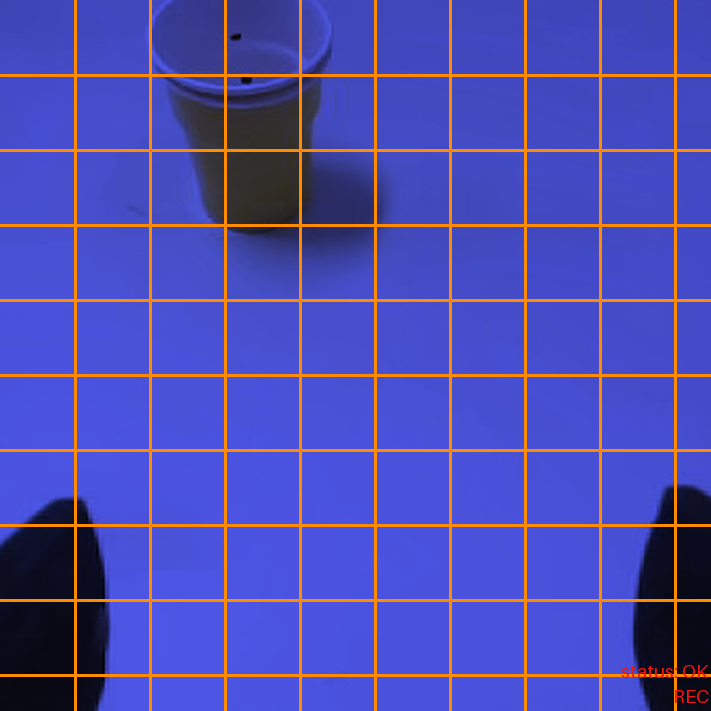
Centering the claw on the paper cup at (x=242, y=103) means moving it 1.8in to the left and 0.1in up.
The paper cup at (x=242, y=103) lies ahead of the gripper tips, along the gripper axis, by 11.4in.
